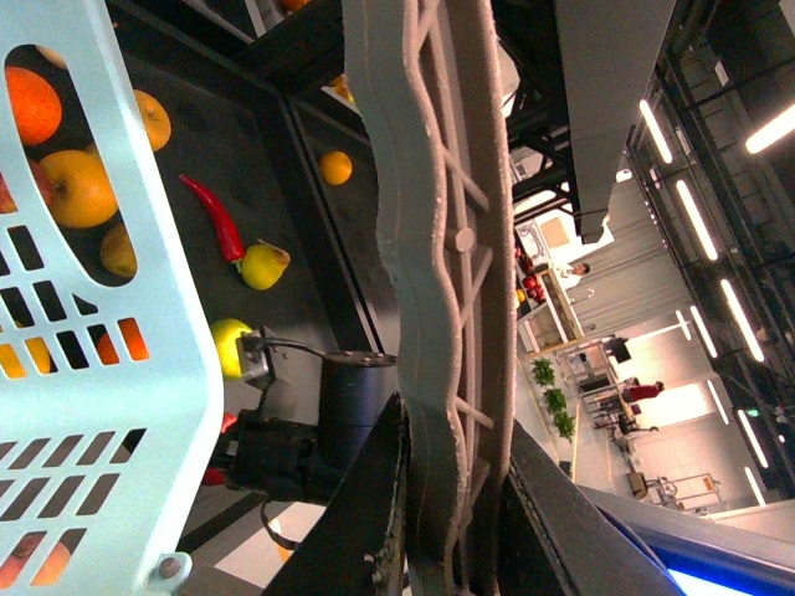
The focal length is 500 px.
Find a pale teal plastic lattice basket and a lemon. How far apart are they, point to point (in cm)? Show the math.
Pale teal plastic lattice basket: pixel (67, 419), depth ~ 25.4 cm
Lemon: pixel (263, 266), depth ~ 74.1 cm
Offset across the image ~ 11.9 cm
Depth offset = 74.1 - 25.4 = 48.7 cm
Straight-line distance = sqrt(offset across the image**2 + depth offset**2) = sqrt(11.9**2 + 48.7**2) = 50.1 cm
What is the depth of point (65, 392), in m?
0.257
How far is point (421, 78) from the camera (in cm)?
6.5
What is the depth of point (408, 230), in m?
0.068
